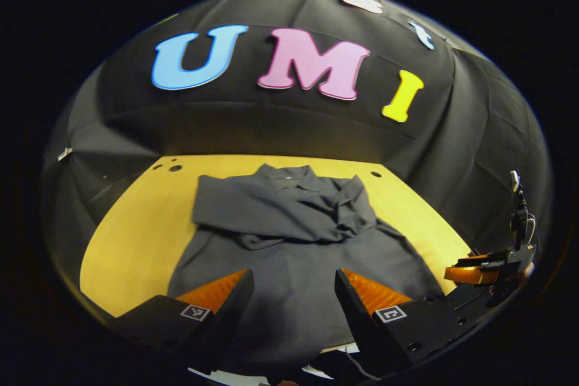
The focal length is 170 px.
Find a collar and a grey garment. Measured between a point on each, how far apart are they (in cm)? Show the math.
Collar: pixel (271, 175), depth ≈ 54.9 cm
Grey garment: pixel (290, 224), depth ≈ 32.7 cm
Gap across the image ≈ 15.6 cm
Depth gap = 54.9 - 32.7 = 22.2 cm
Distance = √(gap across the image² + depth gap²) = √(15.6² + 22.2²) = 27.1 cm
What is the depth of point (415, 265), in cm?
28.6
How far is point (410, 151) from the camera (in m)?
0.756
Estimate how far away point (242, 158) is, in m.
0.661
